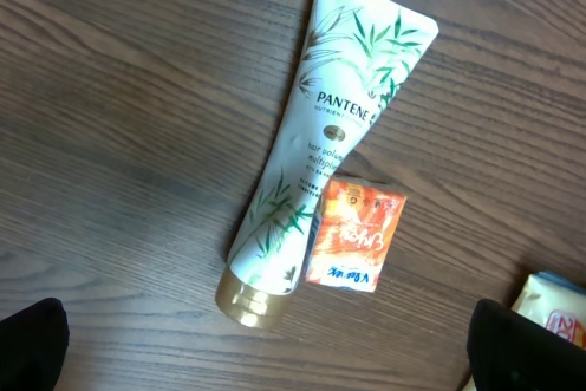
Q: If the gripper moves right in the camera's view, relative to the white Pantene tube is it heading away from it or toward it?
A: toward it
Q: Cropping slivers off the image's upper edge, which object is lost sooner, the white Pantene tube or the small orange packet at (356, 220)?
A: the white Pantene tube
